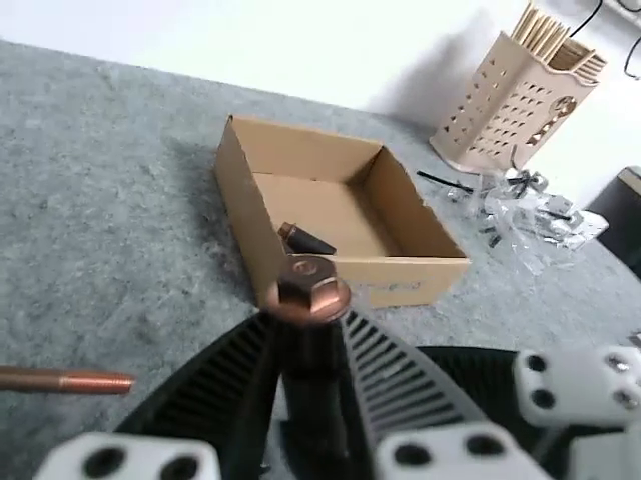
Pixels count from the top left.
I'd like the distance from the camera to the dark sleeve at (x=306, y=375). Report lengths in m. 0.112
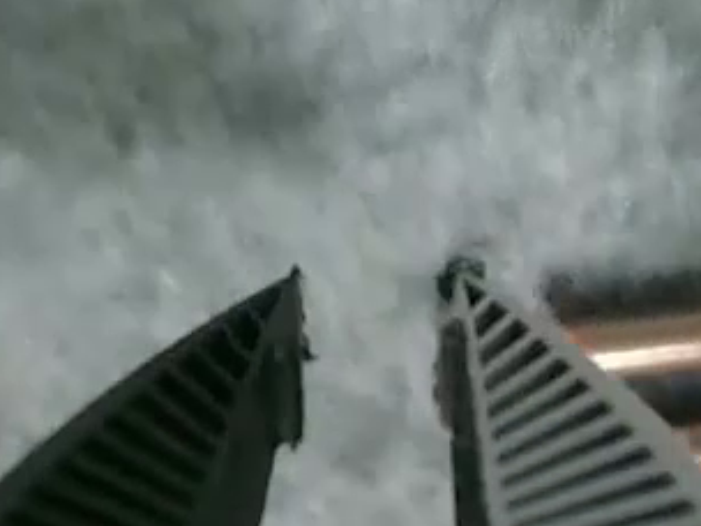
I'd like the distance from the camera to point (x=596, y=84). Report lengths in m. 0.154
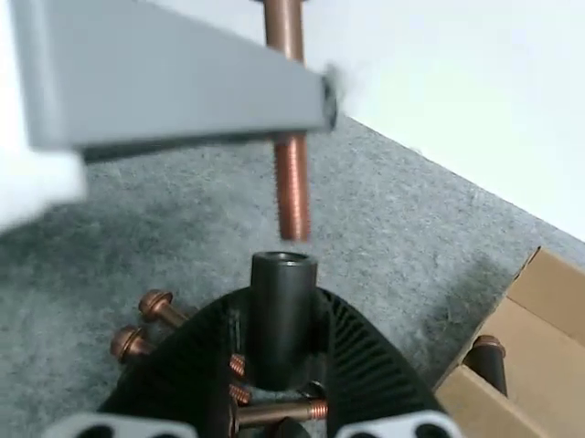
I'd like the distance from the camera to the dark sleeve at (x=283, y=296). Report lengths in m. 0.113
